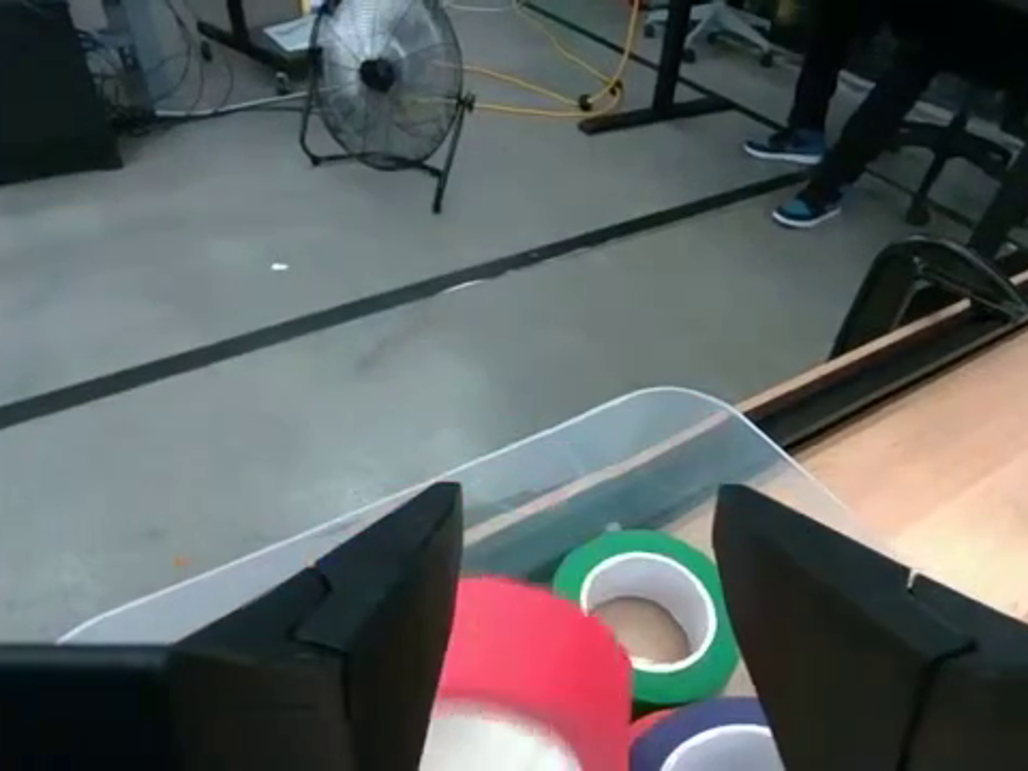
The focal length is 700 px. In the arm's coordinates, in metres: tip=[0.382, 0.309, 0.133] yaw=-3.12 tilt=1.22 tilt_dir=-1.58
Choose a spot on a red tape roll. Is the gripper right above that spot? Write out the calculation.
Red tape roll: at (538, 664)
Going straight down, the gripper lands at: (529, 751)
Gap right in the image ≈ 0.000 m
Gap up in the image ≈ 0.015 m
Image right, in the arm's axes = (cos(yaw), sin(yaw)) = (cos(-3.12), sin(-3.12)) = (-1.000, -0.022)
Image up, in the arm's axes = (-sin(yaw), cos(yaw)) = (0.022, -1.000)
Move = gap right × image right + gap up × image up = 0.000 × (-1.000, -0.022) + 0.015 × (0.022, -1.000) = (0.000, -0.015) m
Target = tip + move = (0.382, 0.309) + (0.000, -0.015) = (0.382, 0.294) m
Distance to move = √(0.000² + (-0.015)²) = 0.015 m
Lined up (within 0.02 m)? 0.015 < 0.02, so yes
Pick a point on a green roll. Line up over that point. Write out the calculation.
Green roll: at (632, 564)
Going straight down, the gripper lands at: (529, 751)
Gap right in the image ≈ 0.037 m
Gap up in the image ≈ 0.070 m
Image right, in the arm's axes = (cos(yaw), sin(yaw)) = (cos(-3.12), sin(-3.12)) = (-1.000, -0.022)
Image up, in the arm's axes = (-sin(yaw), cos(yaw)) = (0.022, -1.000)
Move = gap right × image right + gap up × image up = 0.037 × (-1.000, -0.022) + 0.070 × (0.022, -1.000) = (-0.035, -0.071) m
Target = tip + move = (0.382, 0.309) + (-0.035, -0.071) = (0.347, 0.238) m
Distance to move = √((-0.035)² + (-0.071)²) = 0.079 m
Lined up already (within 0.02 m)? 0.079 ≥ 0.02, so no
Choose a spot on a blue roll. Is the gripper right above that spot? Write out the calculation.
Blue roll: at (714, 737)
Going straight down, the gripper lands at: (529, 751)
Gap right in the image ≈ 0.047 m
Gap up in the image ≈ 0.006 m
Image right, in the arm's axes = (cos(yaw), sin(yaw)) = (cos(-3.12), sin(-3.12)) = (-1.000, -0.022)
Image up, in the arm's axes = (-sin(yaw), cos(yaw)) = (0.022, -1.000)
Move = gap right × image right + gap up × image up = 0.047 × (-1.000, -0.022) + 0.006 × (0.022, -1.000) = (-0.047, -0.007) m
Target = tip + move = (0.382, 0.309) + (-0.047, -0.007) = (0.335, 0.302) m
Distance to move = √((-0.047)² + (-0.007)²) = 0.048 m
Lined up (within 0.02 m)? 0.048 ≥ 0.02, so no
